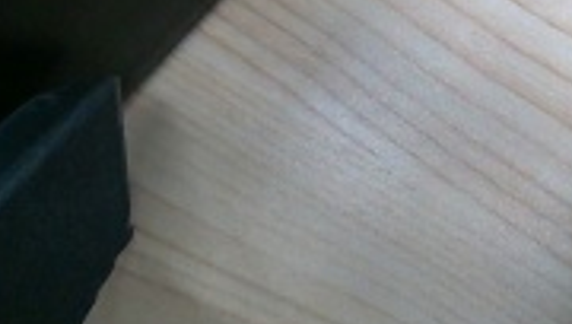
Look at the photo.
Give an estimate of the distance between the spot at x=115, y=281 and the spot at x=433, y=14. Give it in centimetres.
6.6
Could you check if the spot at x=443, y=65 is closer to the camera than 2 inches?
nope
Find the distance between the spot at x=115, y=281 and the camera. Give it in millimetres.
102
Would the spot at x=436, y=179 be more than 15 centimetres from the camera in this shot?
nope
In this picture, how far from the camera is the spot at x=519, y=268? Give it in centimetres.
9.8
